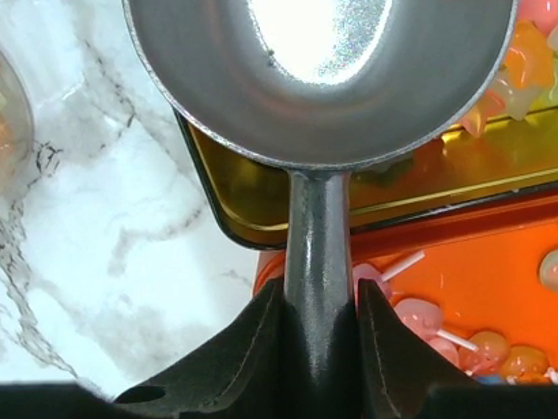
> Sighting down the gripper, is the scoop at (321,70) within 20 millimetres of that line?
no
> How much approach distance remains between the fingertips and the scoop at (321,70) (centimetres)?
3.6
